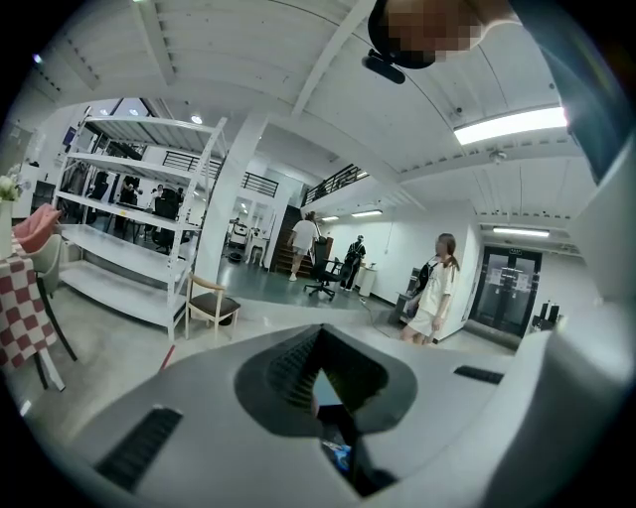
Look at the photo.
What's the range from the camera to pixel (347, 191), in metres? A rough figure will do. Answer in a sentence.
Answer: Pixel (347, 191) appears at a camera distance of 3.61 m.
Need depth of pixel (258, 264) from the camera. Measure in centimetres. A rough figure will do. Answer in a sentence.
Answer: Seen from the camera, pixel (258, 264) lies at a depth of 368 cm.
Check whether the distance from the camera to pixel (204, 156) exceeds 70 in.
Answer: No.
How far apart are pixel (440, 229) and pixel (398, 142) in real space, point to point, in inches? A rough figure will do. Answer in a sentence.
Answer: From pixel (440, 229) to pixel (398, 142) it is 75 in.
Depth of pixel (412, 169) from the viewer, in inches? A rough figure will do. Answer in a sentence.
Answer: From the viewpoint of this photo, pixel (412, 169) is 77 in away.
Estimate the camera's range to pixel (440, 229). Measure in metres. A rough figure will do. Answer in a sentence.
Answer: Pixel (440, 229) sits 2.45 m from the camera.
